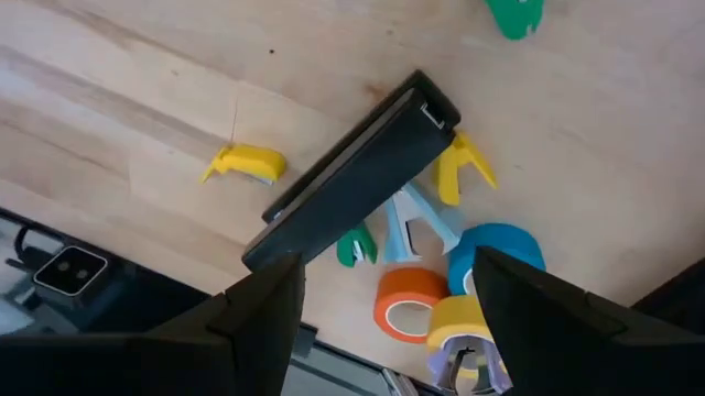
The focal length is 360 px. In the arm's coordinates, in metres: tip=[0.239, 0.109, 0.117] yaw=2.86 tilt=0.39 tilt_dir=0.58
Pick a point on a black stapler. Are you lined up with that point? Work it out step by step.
Black stapler: pixel (353, 180)
Spot straight below the gripper: (419, 140)
Offset right in the picture ≈ -0.030 m
Offset up in the picture ≈ -0.021 m
Picture right, in the arm's axes = (cos(yaw), sin(yaw)) = (cos(2.86), sin(2.86)) = (-0.961, 0.278)
Picture up, in the arm's axes = (-sin(yaw), cos(yaw)) = (-0.278, -0.961)
Move = offset right × picture right + offset up × picture up = -0.030 × (-0.961, 0.278) + (-0.021) × (-0.278, -0.961) = (0.035, 0.012) m
New position = tip + move = (0.239, 0.109) + (0.035, 0.012) = (0.274, 0.121) m
Length of the move = √(0.035² + 0.012²) = 0.037 m
Lined up (within 0.02 m)? 0.037 ≥ 0.02, so no
